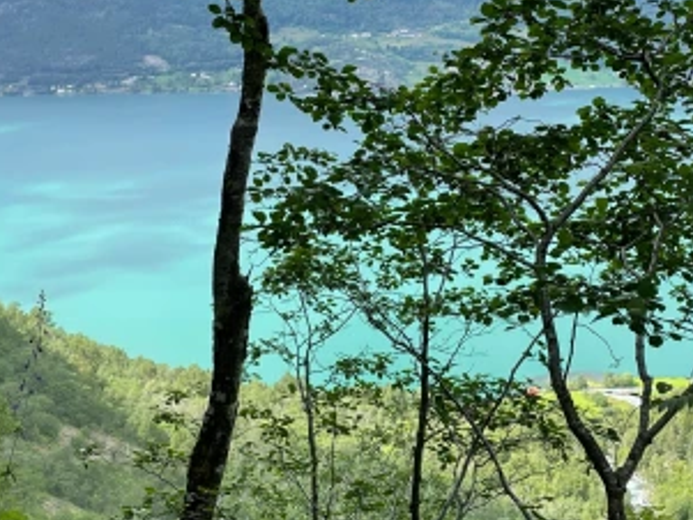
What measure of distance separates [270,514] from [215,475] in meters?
5.03

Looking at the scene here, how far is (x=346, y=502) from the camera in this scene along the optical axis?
11.8m

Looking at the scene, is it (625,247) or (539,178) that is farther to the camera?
(539,178)

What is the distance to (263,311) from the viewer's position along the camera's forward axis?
30.6 ft

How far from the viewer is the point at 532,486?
67.7 ft

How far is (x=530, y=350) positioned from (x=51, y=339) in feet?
220

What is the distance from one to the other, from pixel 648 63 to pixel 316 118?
2210 mm

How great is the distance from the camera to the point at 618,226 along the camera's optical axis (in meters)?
4.29

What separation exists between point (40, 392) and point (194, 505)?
206 ft

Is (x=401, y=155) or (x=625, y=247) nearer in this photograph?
(x=625, y=247)

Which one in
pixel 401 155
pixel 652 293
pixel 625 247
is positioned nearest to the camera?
pixel 652 293

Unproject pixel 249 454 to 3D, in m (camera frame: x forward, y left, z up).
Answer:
(10.78, 1.07, -2.13)

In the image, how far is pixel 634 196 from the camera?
4473 mm

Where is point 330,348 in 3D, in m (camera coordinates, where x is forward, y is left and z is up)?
(11.24, 0.17, -1.02)

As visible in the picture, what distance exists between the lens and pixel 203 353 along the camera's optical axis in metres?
77.6

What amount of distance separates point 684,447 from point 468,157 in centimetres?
5463

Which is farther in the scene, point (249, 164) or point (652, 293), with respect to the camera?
point (249, 164)

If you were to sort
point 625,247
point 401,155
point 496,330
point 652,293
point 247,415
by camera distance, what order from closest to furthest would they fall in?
point 652,293
point 625,247
point 401,155
point 496,330
point 247,415

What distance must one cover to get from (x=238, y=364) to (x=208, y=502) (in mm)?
884

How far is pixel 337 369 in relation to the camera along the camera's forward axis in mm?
9517

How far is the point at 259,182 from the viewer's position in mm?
6692

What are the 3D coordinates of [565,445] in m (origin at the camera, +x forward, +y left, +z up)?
(8.32, -1.96, -1.61)

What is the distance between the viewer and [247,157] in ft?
20.6
